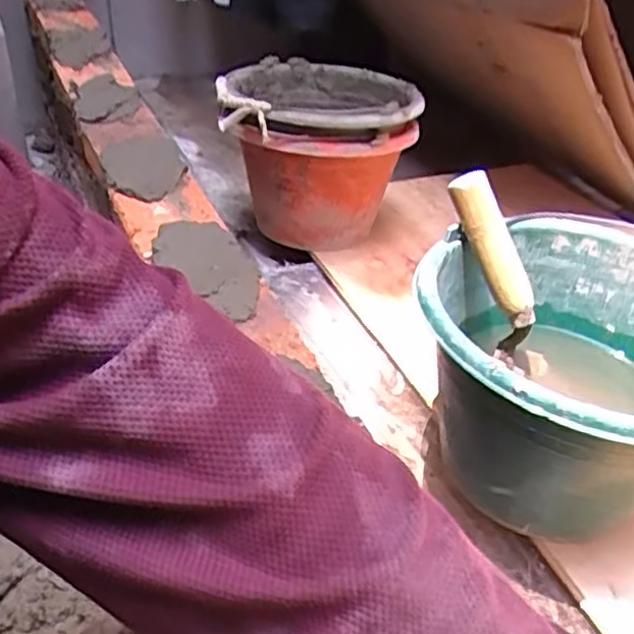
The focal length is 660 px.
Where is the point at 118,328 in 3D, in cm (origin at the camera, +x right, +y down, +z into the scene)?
(-6.0, 0.4, 20.1)

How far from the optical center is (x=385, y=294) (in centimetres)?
78.9

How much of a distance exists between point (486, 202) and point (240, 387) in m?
0.368

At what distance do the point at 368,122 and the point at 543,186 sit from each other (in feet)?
2.026

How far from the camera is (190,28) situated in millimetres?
1241

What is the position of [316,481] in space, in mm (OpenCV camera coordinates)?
(0, 50, 200)

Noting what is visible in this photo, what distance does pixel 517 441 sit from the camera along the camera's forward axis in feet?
1.499

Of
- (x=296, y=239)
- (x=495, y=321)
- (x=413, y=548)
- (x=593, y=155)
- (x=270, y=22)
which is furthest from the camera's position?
(x=270, y=22)

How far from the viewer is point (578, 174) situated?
111.6 cm

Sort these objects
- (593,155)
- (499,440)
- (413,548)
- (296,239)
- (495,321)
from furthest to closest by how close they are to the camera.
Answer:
(593,155), (296,239), (495,321), (499,440), (413,548)

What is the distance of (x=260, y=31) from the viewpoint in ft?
3.916

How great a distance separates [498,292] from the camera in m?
0.525

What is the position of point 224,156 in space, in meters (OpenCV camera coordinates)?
(-0.161, -0.279, 1.148)

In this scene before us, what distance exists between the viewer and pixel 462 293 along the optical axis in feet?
1.845

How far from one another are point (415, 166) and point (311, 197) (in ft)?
1.280

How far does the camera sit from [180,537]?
204mm

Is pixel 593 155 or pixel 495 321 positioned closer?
pixel 495 321

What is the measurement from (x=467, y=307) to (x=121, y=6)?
3.078 ft

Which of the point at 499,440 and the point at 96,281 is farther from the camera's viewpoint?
the point at 499,440

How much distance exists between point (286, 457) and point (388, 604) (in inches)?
2.01

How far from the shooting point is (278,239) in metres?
0.854

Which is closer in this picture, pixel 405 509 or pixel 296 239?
pixel 405 509

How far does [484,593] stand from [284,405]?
0.084 meters
